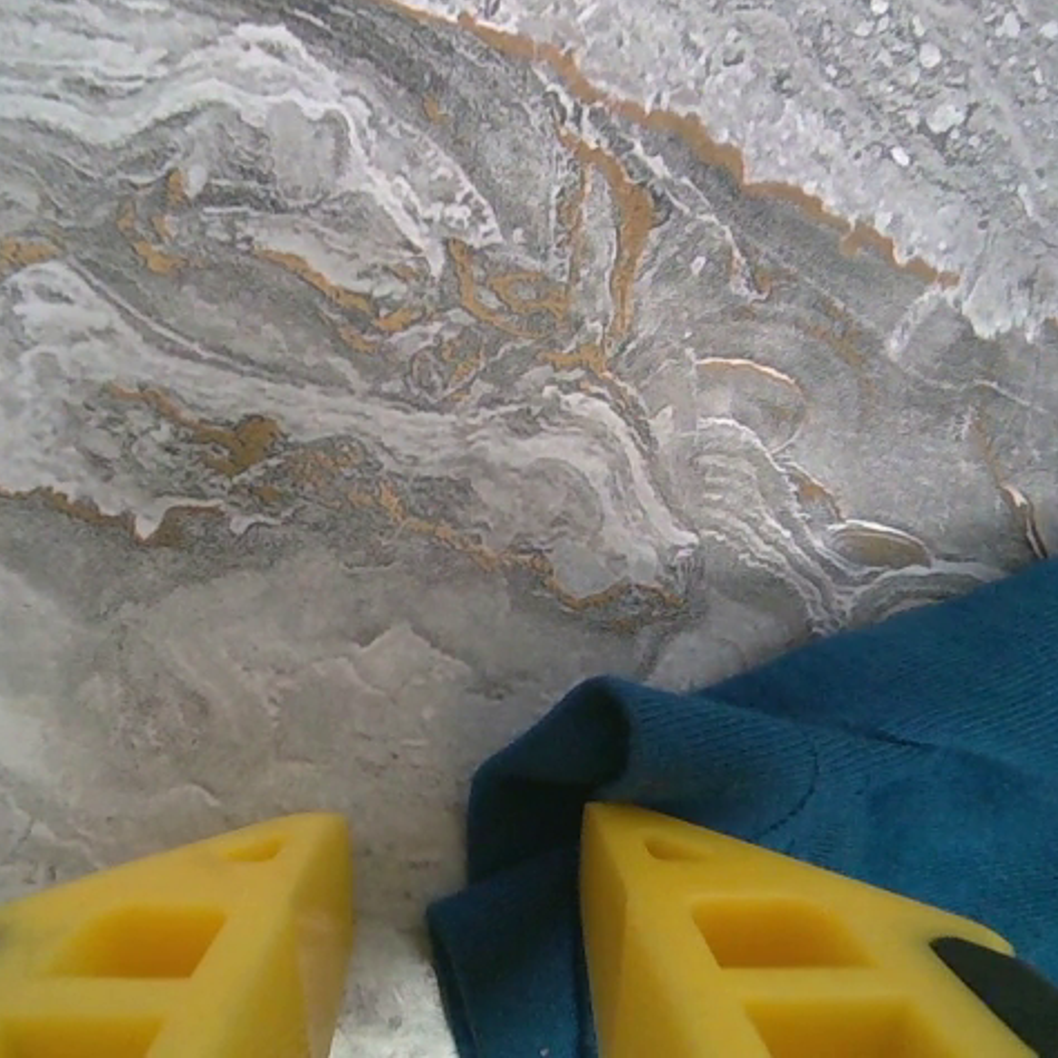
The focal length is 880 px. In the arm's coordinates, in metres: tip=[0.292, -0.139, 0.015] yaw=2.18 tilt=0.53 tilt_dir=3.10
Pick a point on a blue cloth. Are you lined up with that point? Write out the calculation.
Blue cloth: pixel (951, 755)
Spot straight below the gripper: (456, 848)
Gap right in the image ≈ 0.058 m
Gap up in the image ≈ 0.007 m
Image right, in the arm's axes = (cos(yaw), sin(yaw)) = (cos(2.18), sin(2.18)) = (-0.572, 0.820)
Image up, in the arm's axes = (-sin(yaw), cos(yaw)) = (-0.820, -0.572)
Move = gap right · image right + gap up · image up = 0.058 · (-0.572, 0.820) + 0.007 · (-0.820, -0.572) = (-0.039, 0.044) m
Target = tip + move = (0.292, -0.139) + (-0.039, 0.044) = (0.253, -0.095) m
Distance to move = √((-0.039)² + 0.044²) = 0.059 m
Lined up (within 0.02 m)? 0.059 ≥ 0.02, so no
